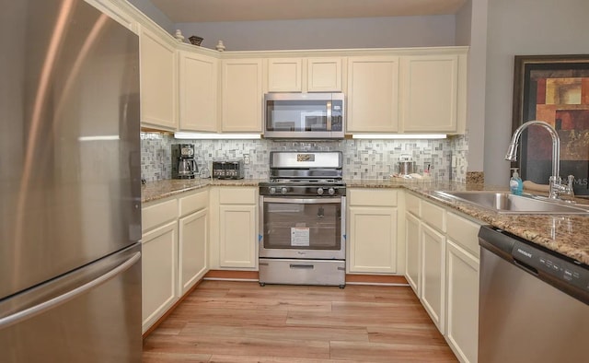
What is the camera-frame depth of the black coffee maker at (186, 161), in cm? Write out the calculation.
Edge pixels: (184, 143), (184, 178)
True size across the line of sight ≈ 35.0 cm
Apparent size = 178 - 143 = 35 px
Focal length ≈ 360 px
Distance from the camera = focal length * true size / apparent size = 360 * 35.0 / 35 = 360.0 cm
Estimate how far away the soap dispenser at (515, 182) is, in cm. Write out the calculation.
Edge pixels: (516, 169), (516, 194)
True size across the line of sight ≈ 15.5 cm
Apparent size = 194 - 169 = 25 px
Distance from the camera = focal length * true size / apparent size = 360 * 15.5 / 25 = 223.2 cm
